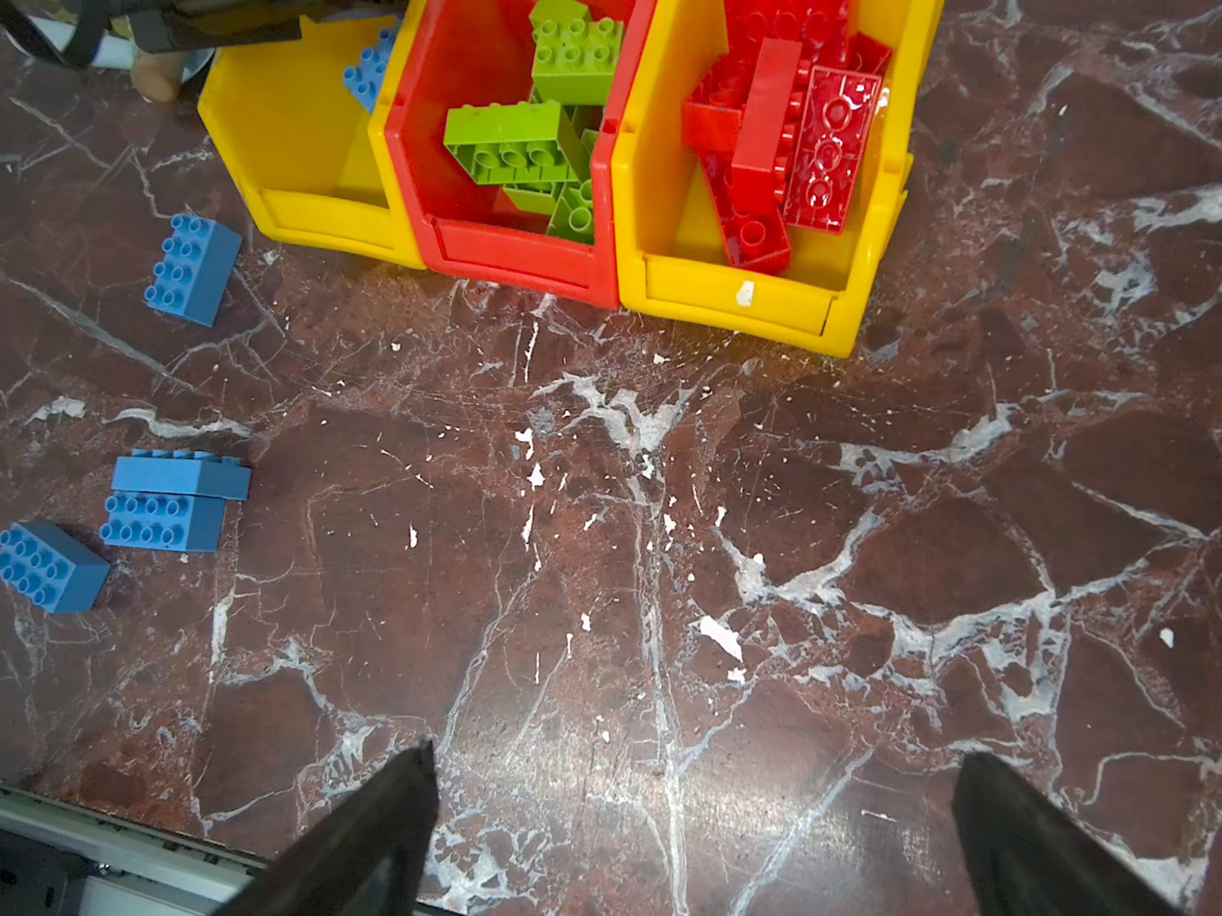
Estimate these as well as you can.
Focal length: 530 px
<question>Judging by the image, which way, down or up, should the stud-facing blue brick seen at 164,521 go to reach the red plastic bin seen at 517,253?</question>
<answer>up</answer>
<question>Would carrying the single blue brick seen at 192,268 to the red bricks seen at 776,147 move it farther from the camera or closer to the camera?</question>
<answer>closer</answer>
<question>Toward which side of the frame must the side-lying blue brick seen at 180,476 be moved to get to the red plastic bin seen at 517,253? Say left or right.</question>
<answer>right</answer>
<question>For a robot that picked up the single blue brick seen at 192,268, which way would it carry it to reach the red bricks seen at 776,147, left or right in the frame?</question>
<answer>right</answer>
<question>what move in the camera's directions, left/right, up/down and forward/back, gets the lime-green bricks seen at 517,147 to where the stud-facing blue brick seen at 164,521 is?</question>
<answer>232 mm left, then 187 mm down, then 47 mm forward</answer>
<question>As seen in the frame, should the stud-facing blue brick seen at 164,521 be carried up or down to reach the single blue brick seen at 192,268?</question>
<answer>up</answer>
